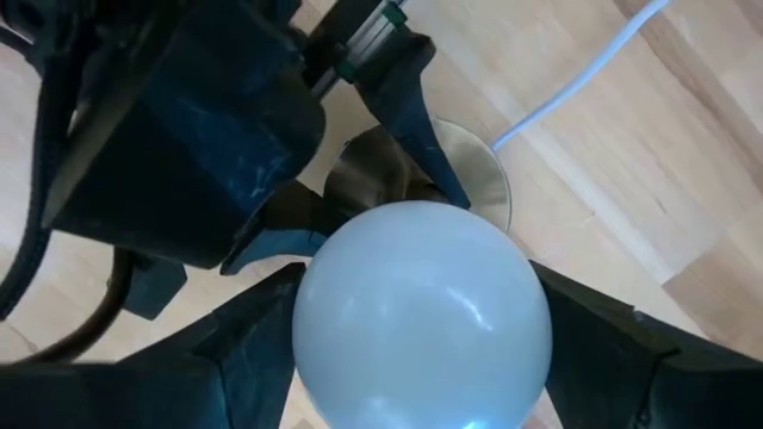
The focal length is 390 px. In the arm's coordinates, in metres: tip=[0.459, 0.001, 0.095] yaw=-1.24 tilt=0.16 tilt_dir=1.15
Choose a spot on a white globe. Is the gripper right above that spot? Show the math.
White globe: at (422, 322)
Where the gripper would land: (417, 280)
Error right in the picture ≈ 0.001 m
Error up in the picture ≈ 0.007 m (as if seen from straight overhead; perspective puts the point's pixel below the landing spot)
Picture right, in the arm's axes = (cos(yaw), sin(yaw)) = (cos(-1.24), sin(-1.24)) = (0.325, -0.946)
Picture up, in the arm's axes = (-sin(yaw), cos(yaw)) = (0.946, 0.325)
Move = error right × picture right + error up × picture up = 0.001 × (0.325, -0.946) + 0.007 × (0.946, 0.325) = (0.007, 0.001) m
Target = tip + move = (0.459, 0.001) + (0.007, 0.001) = (0.466, 0.002) m
Distance to move = √(0.007² + 0.001²) = 0.007 m
Lined up (within 0.02 m)? 0.007 < 0.02, so yes
